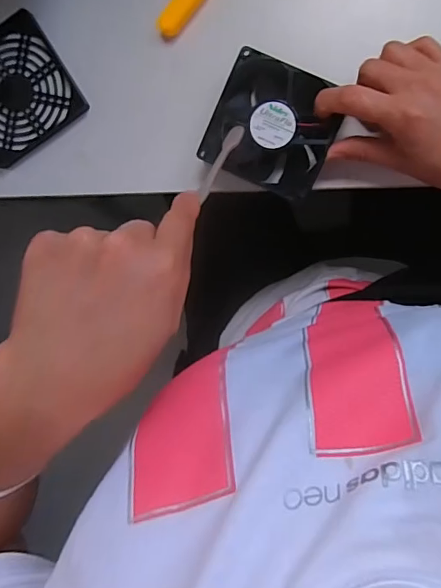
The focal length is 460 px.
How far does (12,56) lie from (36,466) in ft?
1.09

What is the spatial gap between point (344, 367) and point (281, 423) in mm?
46

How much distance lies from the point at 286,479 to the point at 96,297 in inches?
4.78

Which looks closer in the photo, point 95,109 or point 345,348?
point 345,348

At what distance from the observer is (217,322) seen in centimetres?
62.3

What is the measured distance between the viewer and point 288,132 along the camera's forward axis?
33.1cm

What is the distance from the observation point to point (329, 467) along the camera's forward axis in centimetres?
22.5

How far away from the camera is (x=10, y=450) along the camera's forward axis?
0.793 feet

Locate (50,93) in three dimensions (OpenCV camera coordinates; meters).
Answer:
(-0.145, -0.172, 0.391)

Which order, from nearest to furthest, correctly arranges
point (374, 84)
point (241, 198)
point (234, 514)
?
point (234, 514) → point (374, 84) → point (241, 198)

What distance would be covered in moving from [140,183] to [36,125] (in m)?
0.10

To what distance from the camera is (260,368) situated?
0.917 ft

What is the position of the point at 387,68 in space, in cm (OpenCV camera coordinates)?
(11.7, -15.8, 29.5)

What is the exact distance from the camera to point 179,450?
25.6 cm

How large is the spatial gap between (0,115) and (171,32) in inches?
6.54

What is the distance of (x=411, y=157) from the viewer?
30.4 centimetres

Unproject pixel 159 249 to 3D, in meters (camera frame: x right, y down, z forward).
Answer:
(-0.031, -0.024, 0.239)

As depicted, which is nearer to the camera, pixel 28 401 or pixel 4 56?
pixel 28 401

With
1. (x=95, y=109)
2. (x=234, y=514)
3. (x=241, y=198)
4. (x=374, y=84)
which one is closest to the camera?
(x=234, y=514)

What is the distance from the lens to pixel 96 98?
1.251 ft

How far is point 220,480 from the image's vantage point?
0.24m

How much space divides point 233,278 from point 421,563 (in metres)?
0.47

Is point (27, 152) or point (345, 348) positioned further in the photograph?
point (27, 152)
